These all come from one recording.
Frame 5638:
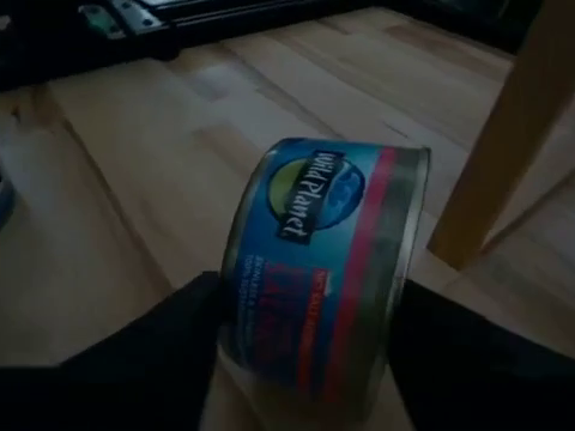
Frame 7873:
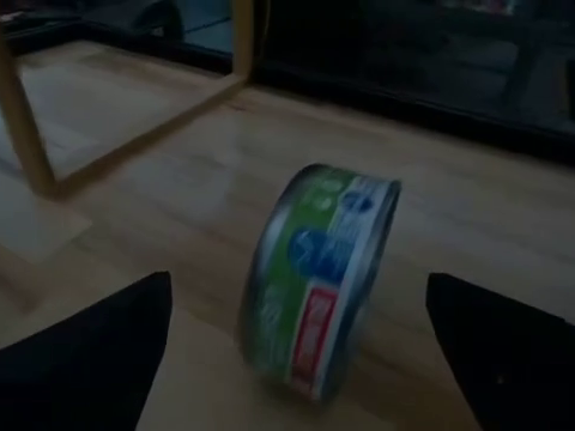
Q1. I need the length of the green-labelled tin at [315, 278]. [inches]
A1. approx. 3.0 in

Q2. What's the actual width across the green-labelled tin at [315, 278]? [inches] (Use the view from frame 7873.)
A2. approx. 1.5 in

